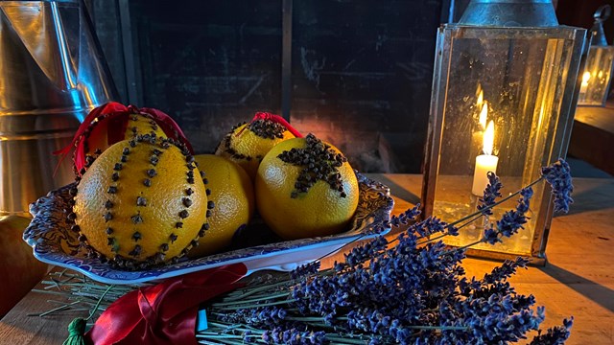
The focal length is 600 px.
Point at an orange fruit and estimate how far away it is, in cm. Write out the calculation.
Position in the image: (141, 202)
Edges: (80, 237), (199, 172)
Apparent span = sqrt((199 - 80)^2 + (237 - 172)^2) = 136 px
Physical span: about 8.8 cm
Depth = focal length * physical span / apparent span = 600 * 8.8 / 136 = 38.8 cm
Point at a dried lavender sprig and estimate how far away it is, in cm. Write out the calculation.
Position in the image: (559, 184)
Edges: (555, 162), (565, 212)
Apparent span = sqrt((565 - 555)^2 + (212 - 162)^2) = 51 px
Physical span: about 3.0 cm
Depth = focal length * physical span / apparent span = 600 * 3.0 / 51 = 35.3 cm
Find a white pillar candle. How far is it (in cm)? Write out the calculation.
Position in the image: (484, 162)
Edges: (478, 195), (491, 120)
Apparent span = sqrt((491 - 478)^2 + (195 - 120)^2) = 76 px
Physical span: about 7.5 cm
Depth = focal length * physical span / apparent span = 600 * 7.5 / 76 = 59.2 cm
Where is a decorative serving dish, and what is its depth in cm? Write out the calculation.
Position in the image: (256, 259)
Edges: (35, 247), (389, 230)
Apparent span = sqrt((389 - 35)^2 + (247 - 230)^2) = 354 px
Physical span: about 25.0 cm
Depth = focal length * physical span / apparent span = 600 * 25.0 / 354 = 42.4 cm
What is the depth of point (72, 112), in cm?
57.5
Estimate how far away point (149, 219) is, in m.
0.383
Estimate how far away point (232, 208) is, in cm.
43.6
